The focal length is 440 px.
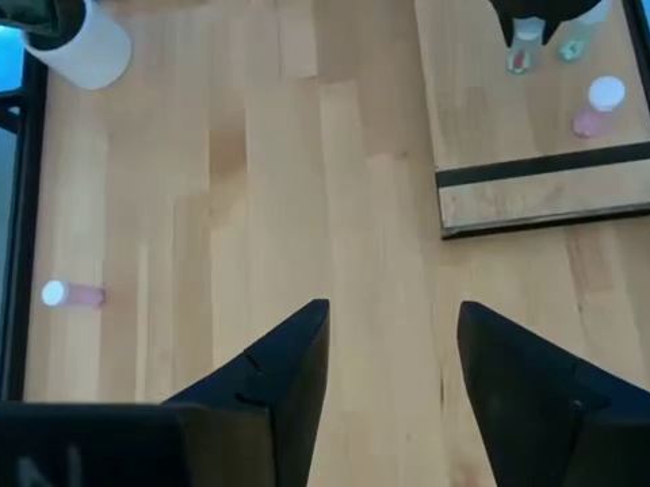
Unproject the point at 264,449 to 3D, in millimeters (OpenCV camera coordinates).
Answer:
(-8, 27, 58)

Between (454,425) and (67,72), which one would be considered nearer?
(454,425)

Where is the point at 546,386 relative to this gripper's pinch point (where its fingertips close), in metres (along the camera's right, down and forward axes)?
(0.016, 0.001, -0.045)

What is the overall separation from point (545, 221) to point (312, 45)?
34.4 centimetres

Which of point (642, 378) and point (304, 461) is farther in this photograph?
point (642, 378)

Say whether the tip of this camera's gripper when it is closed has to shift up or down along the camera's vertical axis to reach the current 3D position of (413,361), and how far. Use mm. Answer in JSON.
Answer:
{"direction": "down", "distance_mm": 97}

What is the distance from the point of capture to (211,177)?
0.533 meters

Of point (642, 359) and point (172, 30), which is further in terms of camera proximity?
point (172, 30)

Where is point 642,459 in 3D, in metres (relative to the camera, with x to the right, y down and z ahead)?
(0.034, 0.023, 0.044)

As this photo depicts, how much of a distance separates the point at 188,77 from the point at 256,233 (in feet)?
0.770

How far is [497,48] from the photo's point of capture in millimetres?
428

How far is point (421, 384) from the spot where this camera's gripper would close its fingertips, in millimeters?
343

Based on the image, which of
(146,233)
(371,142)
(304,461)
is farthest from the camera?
(146,233)

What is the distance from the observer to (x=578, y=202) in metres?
0.375

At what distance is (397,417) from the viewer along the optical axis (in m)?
0.420

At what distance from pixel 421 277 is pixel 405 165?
0.124 m

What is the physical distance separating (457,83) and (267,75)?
0.237 metres

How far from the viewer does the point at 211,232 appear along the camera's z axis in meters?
0.517

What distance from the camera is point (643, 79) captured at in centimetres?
41.9

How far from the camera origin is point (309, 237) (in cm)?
48.4

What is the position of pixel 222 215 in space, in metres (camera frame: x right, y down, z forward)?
(-0.117, -0.032, 0.518)

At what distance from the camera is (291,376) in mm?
69

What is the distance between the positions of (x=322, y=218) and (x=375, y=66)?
0.625 feet

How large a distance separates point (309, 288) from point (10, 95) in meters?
0.479

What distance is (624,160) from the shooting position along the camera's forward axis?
0.249 meters

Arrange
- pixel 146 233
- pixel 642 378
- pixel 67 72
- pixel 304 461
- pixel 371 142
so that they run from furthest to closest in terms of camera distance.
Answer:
pixel 67 72
pixel 146 233
pixel 371 142
pixel 642 378
pixel 304 461

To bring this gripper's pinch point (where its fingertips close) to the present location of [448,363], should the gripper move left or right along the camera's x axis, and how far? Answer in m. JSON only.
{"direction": "right", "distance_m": 0.103}
